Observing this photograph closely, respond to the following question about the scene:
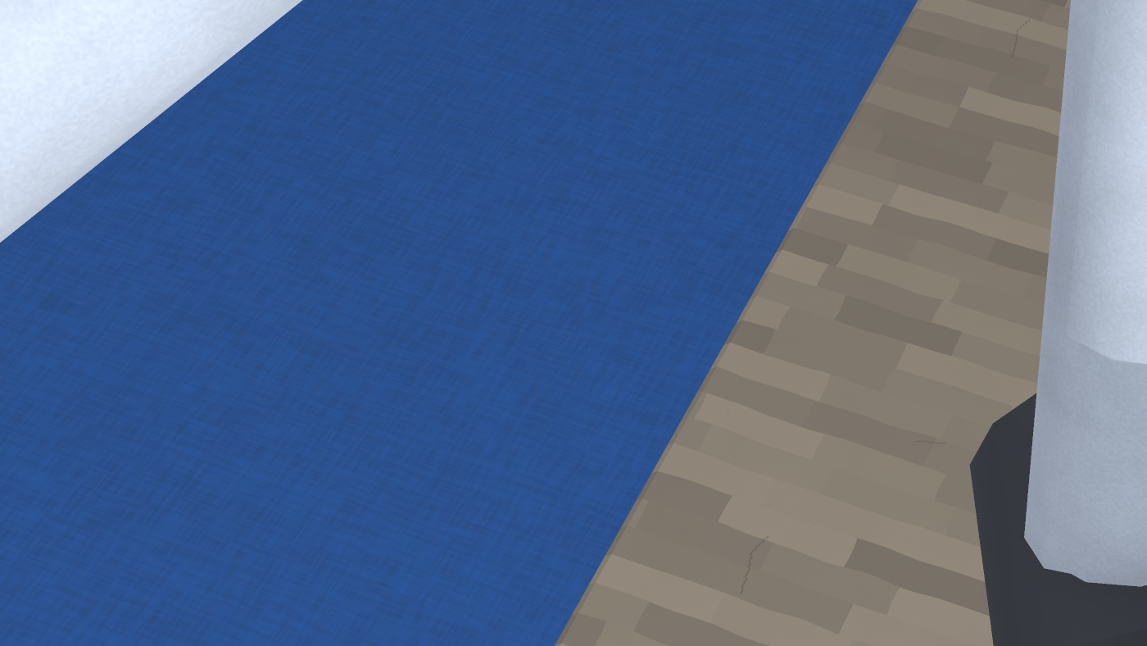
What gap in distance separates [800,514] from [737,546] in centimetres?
2.2

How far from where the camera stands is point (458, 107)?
2252 mm

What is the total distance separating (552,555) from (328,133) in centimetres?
53.0

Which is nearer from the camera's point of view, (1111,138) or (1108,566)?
(1111,138)

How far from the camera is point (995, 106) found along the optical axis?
836 mm

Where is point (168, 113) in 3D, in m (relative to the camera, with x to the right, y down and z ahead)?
(-0.368, -0.190, 2.241)

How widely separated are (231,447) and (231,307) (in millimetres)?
158

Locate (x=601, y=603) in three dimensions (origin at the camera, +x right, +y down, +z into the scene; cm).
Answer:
(0.8, 7.8, 68.3)

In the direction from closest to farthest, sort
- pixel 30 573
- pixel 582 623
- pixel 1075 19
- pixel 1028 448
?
pixel 1075 19
pixel 1028 448
pixel 582 623
pixel 30 573

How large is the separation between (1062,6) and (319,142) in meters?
1.401

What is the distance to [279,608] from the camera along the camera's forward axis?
1844 mm

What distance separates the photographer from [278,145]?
2.212 metres

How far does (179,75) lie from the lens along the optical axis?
1.043 feet

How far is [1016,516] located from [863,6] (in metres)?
1.872

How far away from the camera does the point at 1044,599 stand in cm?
51.6

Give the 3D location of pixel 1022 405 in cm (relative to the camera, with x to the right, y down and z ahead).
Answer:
(10.1, 1.8, 55.2)

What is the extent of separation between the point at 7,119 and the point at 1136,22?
0.637ft

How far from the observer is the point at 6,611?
1838 mm

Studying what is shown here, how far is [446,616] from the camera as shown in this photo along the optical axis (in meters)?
1.841

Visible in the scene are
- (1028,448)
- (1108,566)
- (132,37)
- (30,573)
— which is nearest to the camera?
(132,37)

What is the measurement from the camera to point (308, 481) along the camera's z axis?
1.932 metres

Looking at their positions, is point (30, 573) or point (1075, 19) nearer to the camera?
point (1075, 19)
